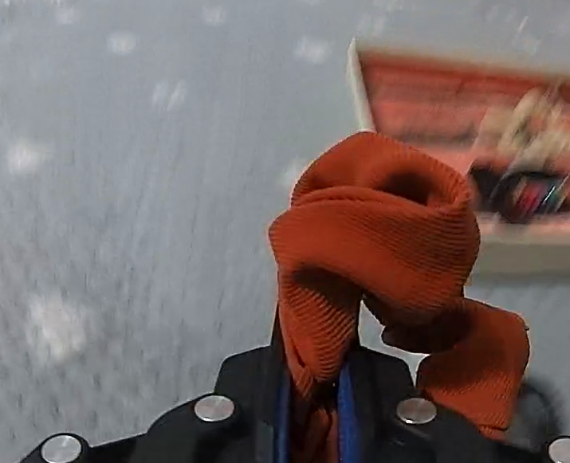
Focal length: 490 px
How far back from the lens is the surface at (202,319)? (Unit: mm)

231 mm.

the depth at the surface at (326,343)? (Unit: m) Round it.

0.09 m.

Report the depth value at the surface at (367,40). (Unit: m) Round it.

0.51 m.

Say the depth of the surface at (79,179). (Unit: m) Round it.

0.30 m.

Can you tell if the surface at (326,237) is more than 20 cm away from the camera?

No.

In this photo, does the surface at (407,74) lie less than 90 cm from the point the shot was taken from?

Yes.

